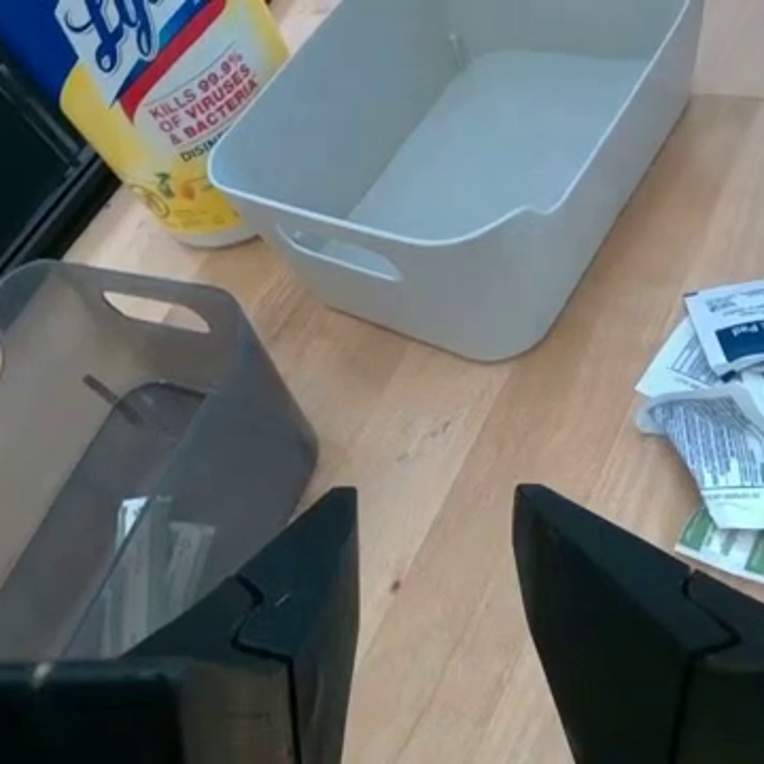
fingertips to the white printed packet at <739, 463> under 0.2 m?
Yes.
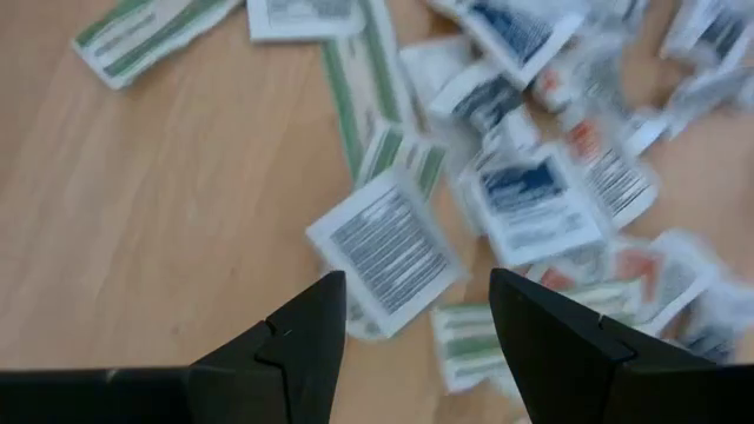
fingertips to the small packet at <710, 33> under 0.5 m?
Yes.
